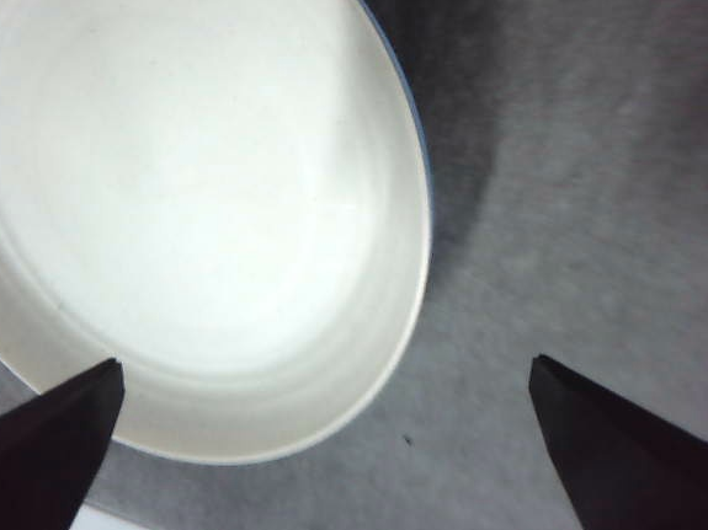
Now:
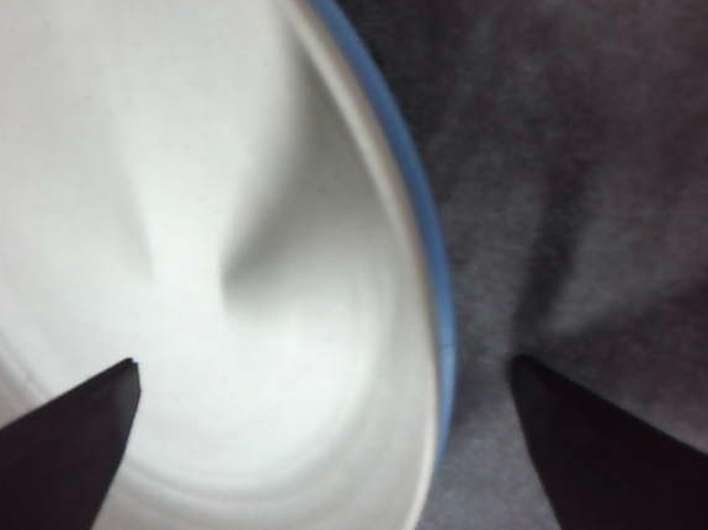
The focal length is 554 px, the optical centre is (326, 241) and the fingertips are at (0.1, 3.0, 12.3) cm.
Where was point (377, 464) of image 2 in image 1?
[374, 316]
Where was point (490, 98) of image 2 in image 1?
[442, 63]
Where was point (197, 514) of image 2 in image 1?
[221, 396]
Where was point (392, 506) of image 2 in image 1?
[386, 340]
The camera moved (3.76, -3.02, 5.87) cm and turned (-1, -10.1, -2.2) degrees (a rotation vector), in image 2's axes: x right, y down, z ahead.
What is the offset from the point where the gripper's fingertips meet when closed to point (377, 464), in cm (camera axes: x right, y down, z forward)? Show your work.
In image 1: (374, 316)
Lens distortion: small
With the camera's turn undone = (374, 316) rotated by (1, 10.1, 2.2) degrees = (472, 312)
Parallax in y = 312 - 464 = -152 px
Pixels from centre = 312 - 241 = 71 px
Depth = (focal length * move down - pixels from centre * move ahead) / parallax = (554 * (-3.02) - 71 * 5.87) / (-152) = (-1673.08 - 416.77) / (-152) = -2089.85 / (-152) = 13.7 cm
Right of the camera = (x - centre x) * depth / focal length = (377 - 326) * 13.7 / 554 = 1.3 cm
Down from the camera = (y - centre y) * depth / focal length = (464 - 241) * 13.7 / 554 = 5.5 cm
Offset = (right, down, depth) - fingertips = (1.3, 5.5, 13.7) - (0.1, 3.0, 12.3) = (1.2, 2.5, 1.4) cm
Would the fingertips close on that exact spot? no
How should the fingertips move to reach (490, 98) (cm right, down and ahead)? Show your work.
In image 1: (442, 63)
Lens distortion: small
With the camera's turn undone = (442, 63) rotated by (1, 10.1, 2.2) degrees = (558, 49)
Parallax in x = 558 - 490 = 68 px
Pixels from centre = 558 - 326 = 232 px
Depth = (focal length * move right - pixels from centre * move ahead) / parallax = (554 * 3.76 - 232 * 5.87) / 68 = (2083.04 - 1361.84) / 68 = 721.2 / 68 = 10.6 cm
Right of the camera = (x - centre x) * depth / focal length = (490 - 326) * 10.6 / 554 = 3.1 cm
Down from the camera = (y - centre y) * depth / focal length = (98 - 241) * 10.6 / 554 = -2.7 cm
Offset = (right, down, depth) - fingertips = (3.1, -2.7, 10.6) - (0.1, 3.0, 12.3) = (3.0, -5.7, -1.7) cm
Would the fingertips close on that exact spot? no
